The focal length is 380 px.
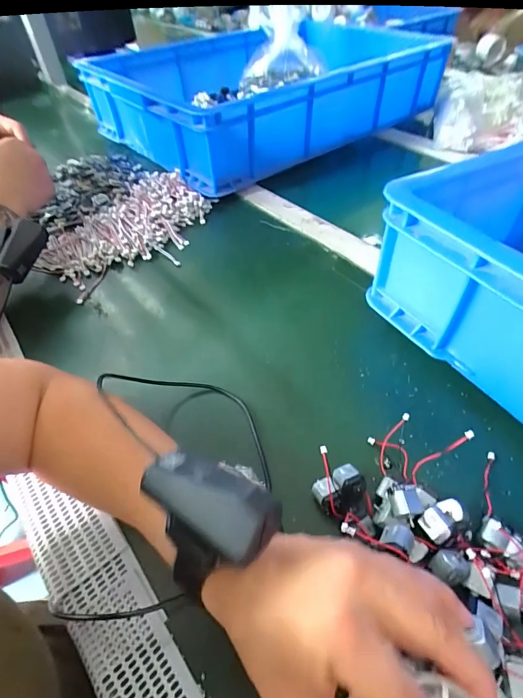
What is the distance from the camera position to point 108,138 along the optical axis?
0.741 meters

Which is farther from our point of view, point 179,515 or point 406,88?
point 406,88

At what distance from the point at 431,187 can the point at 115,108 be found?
61.9 cm

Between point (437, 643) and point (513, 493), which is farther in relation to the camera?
point (513, 493)

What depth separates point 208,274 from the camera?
0.501 metres

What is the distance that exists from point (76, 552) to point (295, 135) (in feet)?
2.017

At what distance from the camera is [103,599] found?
0.265 m

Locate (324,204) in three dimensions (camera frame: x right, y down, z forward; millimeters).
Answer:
(113, -259, 676)

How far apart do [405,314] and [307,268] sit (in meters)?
0.151

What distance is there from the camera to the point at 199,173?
1.912ft

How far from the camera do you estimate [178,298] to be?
0.490 meters

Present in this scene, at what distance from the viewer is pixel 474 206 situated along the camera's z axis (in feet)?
1.205

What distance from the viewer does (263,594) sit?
17.2 centimetres

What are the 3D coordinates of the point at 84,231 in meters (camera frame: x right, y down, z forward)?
(-0.249, -0.165, 0.531)

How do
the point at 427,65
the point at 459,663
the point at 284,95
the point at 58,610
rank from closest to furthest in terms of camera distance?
1. the point at 459,663
2. the point at 58,610
3. the point at 284,95
4. the point at 427,65

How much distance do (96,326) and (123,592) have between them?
0.303 m

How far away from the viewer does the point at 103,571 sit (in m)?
0.277

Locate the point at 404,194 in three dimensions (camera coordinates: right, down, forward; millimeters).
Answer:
(119, -129, 316)

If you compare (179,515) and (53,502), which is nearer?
(179,515)

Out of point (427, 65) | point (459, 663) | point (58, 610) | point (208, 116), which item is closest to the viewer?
point (459, 663)

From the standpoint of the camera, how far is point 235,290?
1.578ft

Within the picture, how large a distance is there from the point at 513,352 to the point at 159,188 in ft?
1.688

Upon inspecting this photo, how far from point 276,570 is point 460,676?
83 millimetres
